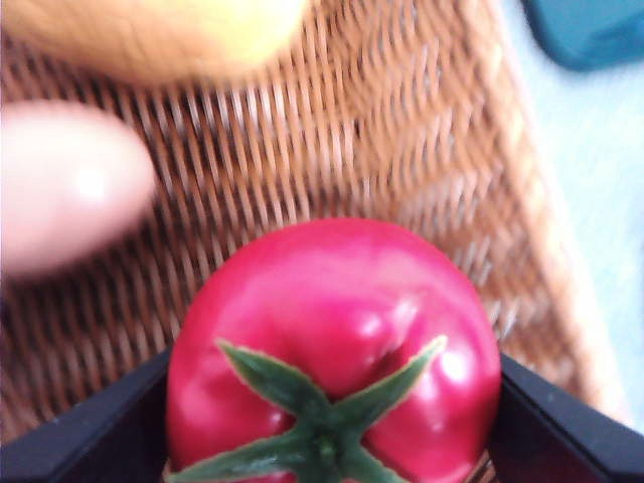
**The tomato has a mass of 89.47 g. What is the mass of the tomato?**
89.47 g

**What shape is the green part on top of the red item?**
Star-shaped, with pointed leaves

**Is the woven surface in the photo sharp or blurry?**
Blurry

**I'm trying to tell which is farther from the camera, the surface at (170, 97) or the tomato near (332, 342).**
the surface at (170, 97)

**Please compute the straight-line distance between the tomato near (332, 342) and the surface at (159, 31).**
~0.095 m

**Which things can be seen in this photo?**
A red tomato with a green top, a pinkish rounded object, a yellow-orange rounded object, a brown woven basket, dark gripper parts and part of a teal object.

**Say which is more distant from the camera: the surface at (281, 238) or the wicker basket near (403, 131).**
the wicker basket near (403, 131)

